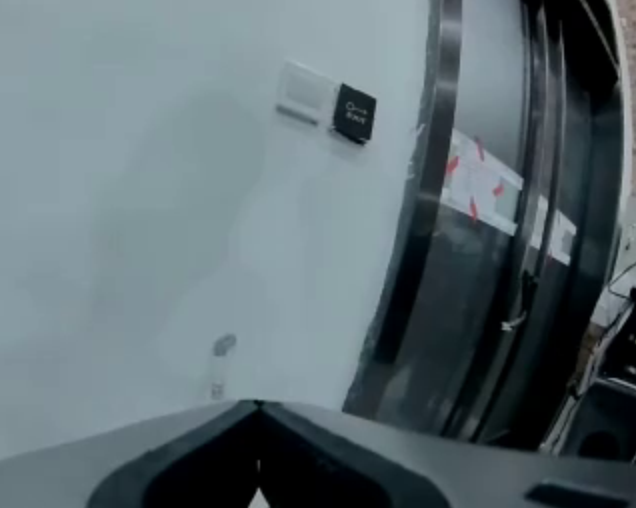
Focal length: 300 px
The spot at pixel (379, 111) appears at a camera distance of 0.57m.
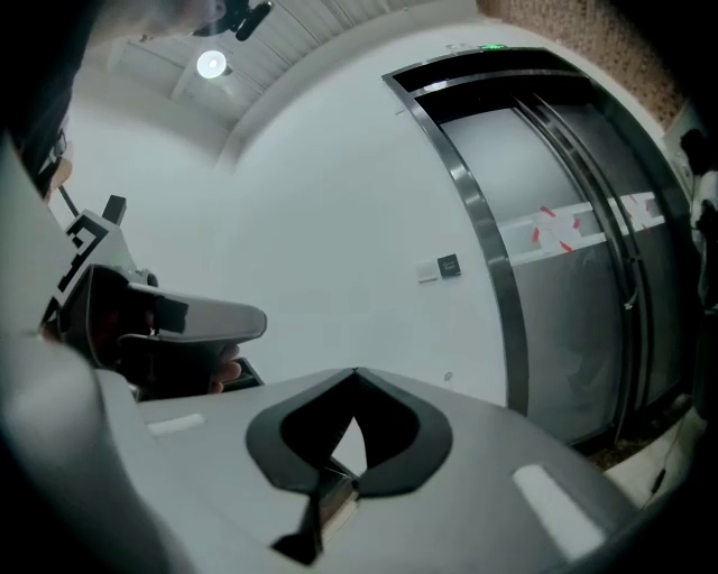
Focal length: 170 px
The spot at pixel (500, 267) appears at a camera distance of 0.57m.
